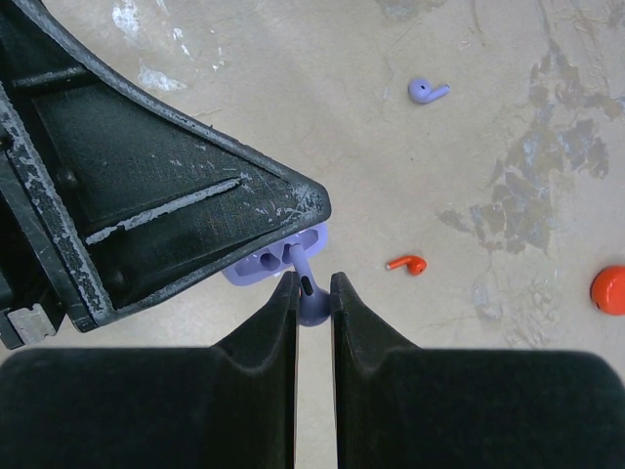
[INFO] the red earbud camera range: 12.3 inches.
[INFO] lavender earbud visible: Yes.
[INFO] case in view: Yes.
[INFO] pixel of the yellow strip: Not in frame.
